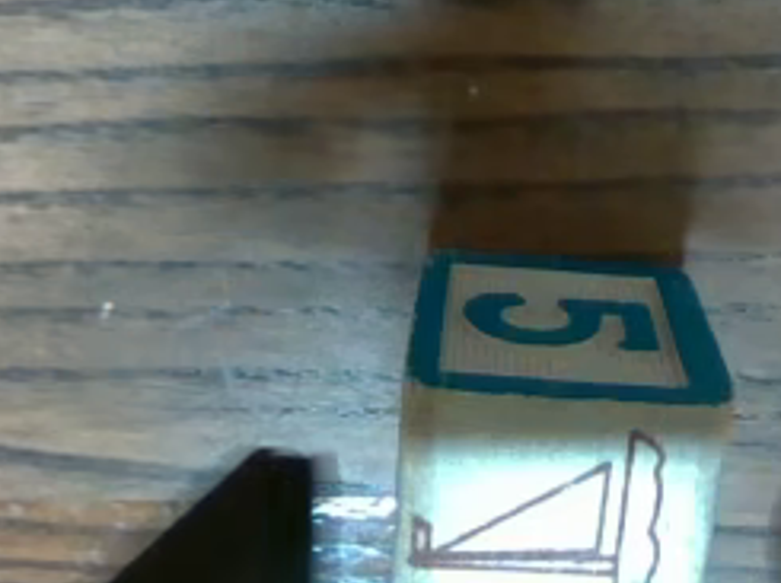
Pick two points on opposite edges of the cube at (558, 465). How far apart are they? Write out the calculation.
Actual size ~ 2.7 cm
Edges: (399, 455), (714, 475)
Size in the image = sqrt((714 - 399)**2 + (475 - 455)**2) = 316 px
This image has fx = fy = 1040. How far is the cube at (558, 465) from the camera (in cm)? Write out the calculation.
Depth = focal length * actual size / size in the image = 1040 * 2.7 / 316 = 8.9 cm
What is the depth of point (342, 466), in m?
0.126
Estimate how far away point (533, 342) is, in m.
0.098
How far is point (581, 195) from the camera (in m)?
0.116
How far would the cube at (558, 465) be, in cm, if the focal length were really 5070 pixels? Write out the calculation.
Depth = focal length * actual size / size in the image = 5070 * 2.7 / 316 = 43.3 cm
